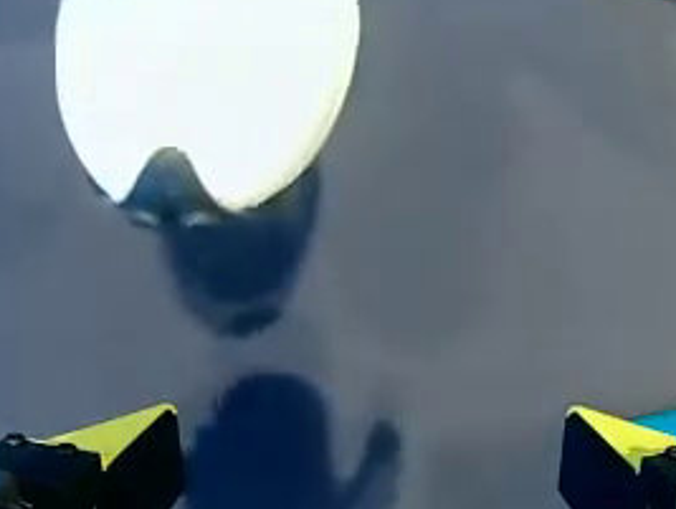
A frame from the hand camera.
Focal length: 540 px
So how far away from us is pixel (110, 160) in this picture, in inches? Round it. 5 inches
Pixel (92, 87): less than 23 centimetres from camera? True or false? true
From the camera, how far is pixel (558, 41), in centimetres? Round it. 40 centimetres
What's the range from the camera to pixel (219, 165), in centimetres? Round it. 13 centimetres
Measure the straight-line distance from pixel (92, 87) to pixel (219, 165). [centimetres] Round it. 4 centimetres
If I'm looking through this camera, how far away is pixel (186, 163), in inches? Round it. 5 inches
